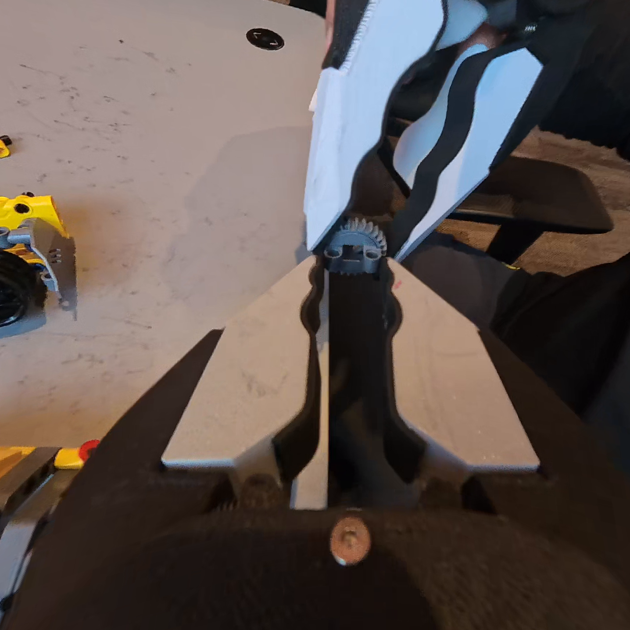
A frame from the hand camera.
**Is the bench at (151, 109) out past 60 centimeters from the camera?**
No.

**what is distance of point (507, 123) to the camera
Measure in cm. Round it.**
The depth is 13 centimeters.

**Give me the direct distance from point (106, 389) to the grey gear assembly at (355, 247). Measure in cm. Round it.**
That's roughly 14 centimeters.

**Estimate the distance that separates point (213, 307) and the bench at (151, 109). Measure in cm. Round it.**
About 17 centimeters apart.

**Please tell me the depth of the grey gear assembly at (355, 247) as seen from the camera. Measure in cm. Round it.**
Estimated at 15 centimeters.

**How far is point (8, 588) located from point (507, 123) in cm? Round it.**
Straight line: 23 centimeters.

